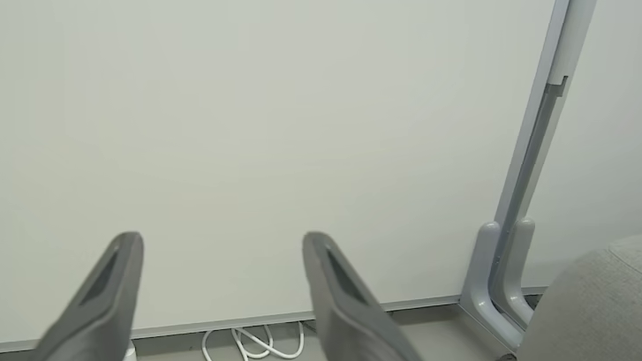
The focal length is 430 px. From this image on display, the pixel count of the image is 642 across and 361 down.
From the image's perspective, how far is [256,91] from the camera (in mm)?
620

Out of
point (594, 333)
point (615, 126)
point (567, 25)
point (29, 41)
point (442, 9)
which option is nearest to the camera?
point (29, 41)

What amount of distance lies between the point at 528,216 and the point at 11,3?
2.993ft

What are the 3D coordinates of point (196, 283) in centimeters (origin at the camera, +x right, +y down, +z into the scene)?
(-20.9, 17.4, 69.7)

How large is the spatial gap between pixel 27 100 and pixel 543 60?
77.6 cm

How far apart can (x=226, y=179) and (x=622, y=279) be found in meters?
0.51

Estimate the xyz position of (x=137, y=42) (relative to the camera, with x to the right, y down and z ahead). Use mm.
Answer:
(-237, -181, 541)

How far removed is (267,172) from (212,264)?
0.18 metres

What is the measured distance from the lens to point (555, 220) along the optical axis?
92.2cm

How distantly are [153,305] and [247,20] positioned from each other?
1.554 ft

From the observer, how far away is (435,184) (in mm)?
788

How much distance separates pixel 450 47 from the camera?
702mm

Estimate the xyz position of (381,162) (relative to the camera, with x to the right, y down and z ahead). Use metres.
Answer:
(0.093, -0.027, 0.734)

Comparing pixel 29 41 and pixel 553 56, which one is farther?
pixel 553 56

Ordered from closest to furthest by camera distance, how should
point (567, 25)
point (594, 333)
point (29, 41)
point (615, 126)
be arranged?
point (29, 41)
point (594, 333)
point (567, 25)
point (615, 126)

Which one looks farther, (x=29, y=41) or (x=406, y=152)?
(x=406, y=152)

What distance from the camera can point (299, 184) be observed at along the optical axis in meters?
0.70

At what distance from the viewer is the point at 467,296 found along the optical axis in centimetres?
90.8

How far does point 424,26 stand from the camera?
67.5 centimetres

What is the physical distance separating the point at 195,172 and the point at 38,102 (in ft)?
0.76

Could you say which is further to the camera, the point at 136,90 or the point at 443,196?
the point at 443,196

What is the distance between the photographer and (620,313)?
53.6 centimetres

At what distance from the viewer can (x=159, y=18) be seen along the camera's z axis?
541 mm
